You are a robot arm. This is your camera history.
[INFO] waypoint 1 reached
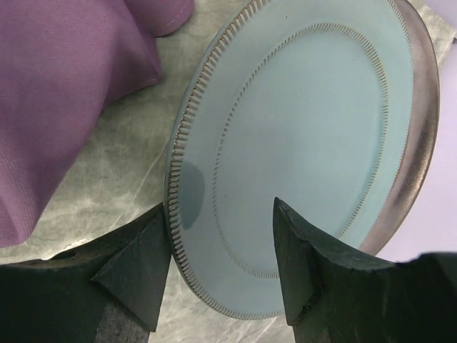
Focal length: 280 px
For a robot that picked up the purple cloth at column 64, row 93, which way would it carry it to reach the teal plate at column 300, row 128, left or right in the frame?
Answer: right
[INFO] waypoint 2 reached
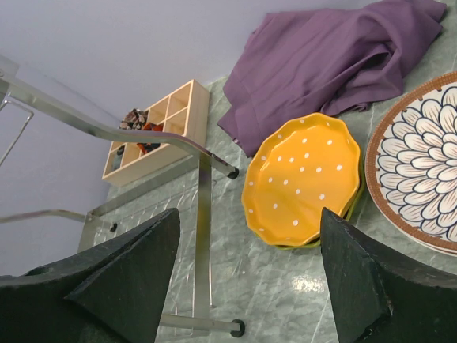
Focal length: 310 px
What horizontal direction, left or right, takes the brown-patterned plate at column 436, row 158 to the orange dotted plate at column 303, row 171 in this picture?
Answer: left
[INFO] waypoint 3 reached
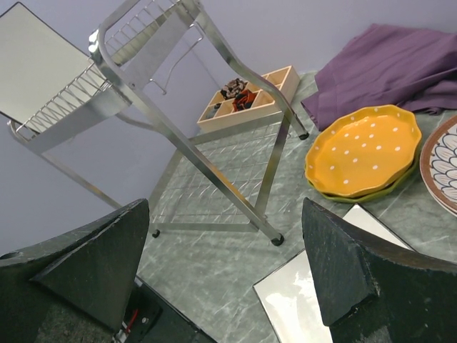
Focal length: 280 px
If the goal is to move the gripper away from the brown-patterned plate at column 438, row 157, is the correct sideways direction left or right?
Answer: left
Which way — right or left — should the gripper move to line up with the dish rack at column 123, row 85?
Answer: left
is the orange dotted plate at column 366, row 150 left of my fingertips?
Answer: no
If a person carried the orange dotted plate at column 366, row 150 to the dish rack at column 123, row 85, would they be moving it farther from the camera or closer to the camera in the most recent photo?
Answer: closer
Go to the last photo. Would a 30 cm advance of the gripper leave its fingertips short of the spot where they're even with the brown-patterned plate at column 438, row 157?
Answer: no
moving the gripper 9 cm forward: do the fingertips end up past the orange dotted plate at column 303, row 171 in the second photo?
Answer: no
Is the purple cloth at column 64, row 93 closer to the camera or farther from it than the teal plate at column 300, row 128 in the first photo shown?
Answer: closer
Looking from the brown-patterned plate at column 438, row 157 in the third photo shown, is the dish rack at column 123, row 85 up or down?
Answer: up
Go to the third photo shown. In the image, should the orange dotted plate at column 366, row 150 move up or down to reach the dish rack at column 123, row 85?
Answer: up
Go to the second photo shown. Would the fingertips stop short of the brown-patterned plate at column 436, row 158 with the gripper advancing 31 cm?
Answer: no
